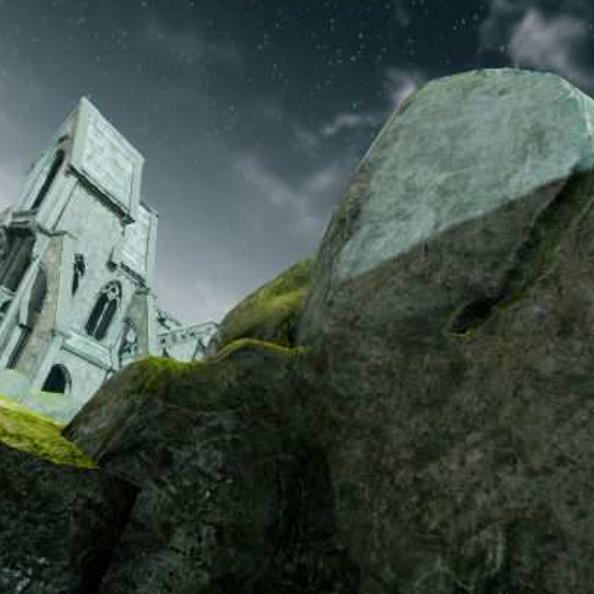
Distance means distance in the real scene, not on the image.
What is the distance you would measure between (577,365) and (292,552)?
5.63 feet

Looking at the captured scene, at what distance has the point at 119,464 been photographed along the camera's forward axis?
8.02 feet

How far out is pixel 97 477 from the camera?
232cm

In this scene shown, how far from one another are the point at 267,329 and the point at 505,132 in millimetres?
2193

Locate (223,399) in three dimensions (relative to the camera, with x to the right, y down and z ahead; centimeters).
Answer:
(-44, 62, 273)

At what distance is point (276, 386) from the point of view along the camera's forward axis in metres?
2.83

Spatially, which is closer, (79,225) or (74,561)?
(74,561)

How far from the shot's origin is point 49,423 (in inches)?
126

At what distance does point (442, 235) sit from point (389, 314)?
641 millimetres

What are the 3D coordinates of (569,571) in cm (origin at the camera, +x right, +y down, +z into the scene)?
(109, 110, 183)

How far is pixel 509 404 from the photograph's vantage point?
224cm

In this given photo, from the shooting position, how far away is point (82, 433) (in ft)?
9.12

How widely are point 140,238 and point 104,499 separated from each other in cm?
3427

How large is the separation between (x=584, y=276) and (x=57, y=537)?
9.76 ft

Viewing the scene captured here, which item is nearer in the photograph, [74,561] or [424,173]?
[74,561]

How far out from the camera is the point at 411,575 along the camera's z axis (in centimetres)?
195

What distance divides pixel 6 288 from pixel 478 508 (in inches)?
1256

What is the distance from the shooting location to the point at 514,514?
1972 millimetres

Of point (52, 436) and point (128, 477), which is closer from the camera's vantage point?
point (128, 477)

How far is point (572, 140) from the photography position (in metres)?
3.14

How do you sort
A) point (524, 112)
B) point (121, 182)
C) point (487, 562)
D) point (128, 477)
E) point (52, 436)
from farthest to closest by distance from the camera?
point (121, 182), point (524, 112), point (52, 436), point (128, 477), point (487, 562)

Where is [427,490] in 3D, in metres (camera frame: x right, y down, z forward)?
(0.61, 0.92, 2.15)

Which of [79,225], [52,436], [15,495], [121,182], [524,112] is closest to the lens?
[15,495]
